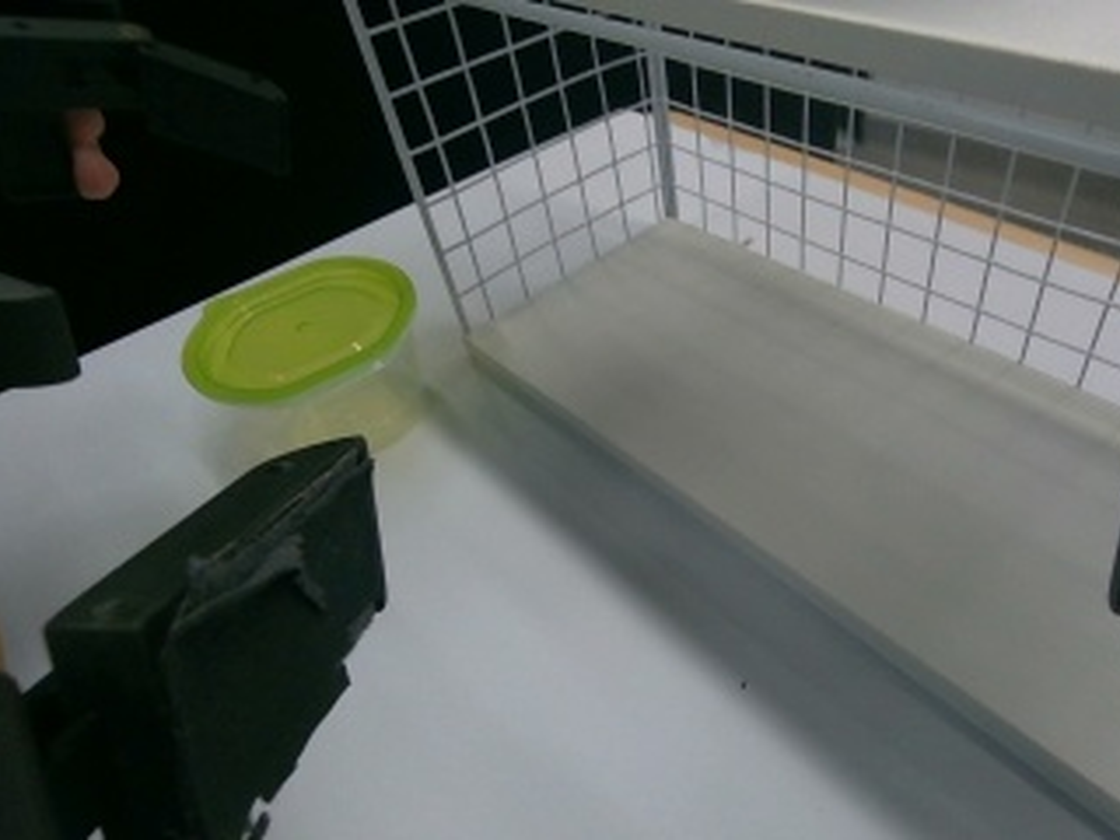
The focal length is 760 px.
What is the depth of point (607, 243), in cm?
47.7
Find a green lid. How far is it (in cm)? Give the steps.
Position in the image: (302, 334)
Endpoints: (183, 373), (413, 288)
Size in the image = √((413 - 183)² + (373 - 288)²) = 245 px
Physical size ≈ 10.4 cm
Depth = focal length × physical size / size in the image = 760 × 10.4 / 245 = 32.3 cm
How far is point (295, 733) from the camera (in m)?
0.070
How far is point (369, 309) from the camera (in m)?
0.350
